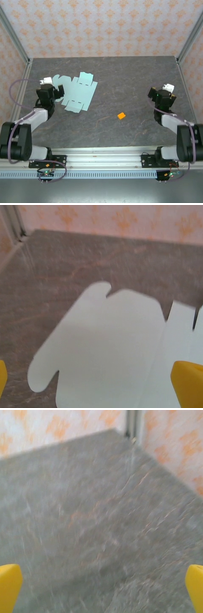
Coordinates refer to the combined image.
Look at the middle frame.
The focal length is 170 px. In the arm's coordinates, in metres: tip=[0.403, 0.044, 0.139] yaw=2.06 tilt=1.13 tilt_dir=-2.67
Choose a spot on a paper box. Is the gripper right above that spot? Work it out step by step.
Paper box: pixel (110, 344)
Where the gripper would land: (86, 405)
Error right in the picture ≈ 0.034 m
Error up in the picture ≈ 0.075 m
Picture right, in the arm's axes = (cos(yaw), sin(yaw)) = (cos(2.06), sin(2.06)) = (-0.470, 0.883)
Picture up, in the arm's axes = (-sin(yaw), cos(yaw)) = (-0.883, -0.470)
Move = error right · picture right + error up · picture up = 0.034 · (-0.470, 0.883) + 0.075 · (-0.883, -0.470) = (-0.082, -0.005) m
New position = tip + move = (0.403, 0.044) + (-0.082, -0.005) = (0.321, 0.039) m
Distance to move = √((-0.082)² + (-0.005)²) = 0.082 m
Lined up (within 0.02 m)? 0.082 ≥ 0.02, so no
